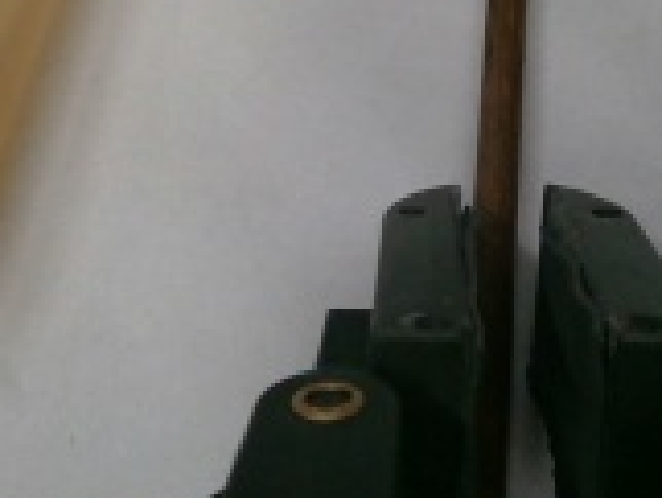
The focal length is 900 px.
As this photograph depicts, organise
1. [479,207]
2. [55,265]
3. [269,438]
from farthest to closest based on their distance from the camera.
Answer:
[55,265]
[479,207]
[269,438]

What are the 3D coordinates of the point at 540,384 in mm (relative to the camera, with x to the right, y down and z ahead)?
(21, 13, 87)

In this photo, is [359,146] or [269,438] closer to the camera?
[269,438]

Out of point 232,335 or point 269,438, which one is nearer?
point 269,438

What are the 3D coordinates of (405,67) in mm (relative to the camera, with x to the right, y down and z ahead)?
(10, -25, 120)

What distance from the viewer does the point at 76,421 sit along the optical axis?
4.46 inches

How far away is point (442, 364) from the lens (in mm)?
70

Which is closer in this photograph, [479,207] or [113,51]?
[479,207]

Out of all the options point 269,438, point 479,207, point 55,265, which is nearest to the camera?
point 269,438

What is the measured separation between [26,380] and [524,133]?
7.0 cm

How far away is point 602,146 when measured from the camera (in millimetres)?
113

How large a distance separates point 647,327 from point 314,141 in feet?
0.197

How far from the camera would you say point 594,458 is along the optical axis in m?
0.072

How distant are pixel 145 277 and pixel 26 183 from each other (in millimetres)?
22

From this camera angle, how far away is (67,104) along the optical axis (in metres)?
0.125

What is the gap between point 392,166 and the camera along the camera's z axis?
116 mm

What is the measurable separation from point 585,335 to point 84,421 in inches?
2.61

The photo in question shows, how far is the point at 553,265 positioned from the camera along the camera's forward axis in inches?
3.29

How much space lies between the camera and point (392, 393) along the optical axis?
2.71 inches

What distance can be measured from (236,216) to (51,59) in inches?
1.42

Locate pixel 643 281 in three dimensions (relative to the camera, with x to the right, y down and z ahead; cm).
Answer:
(2.7, 0.3, 7.4)

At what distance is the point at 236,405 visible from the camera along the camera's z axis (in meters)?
0.111
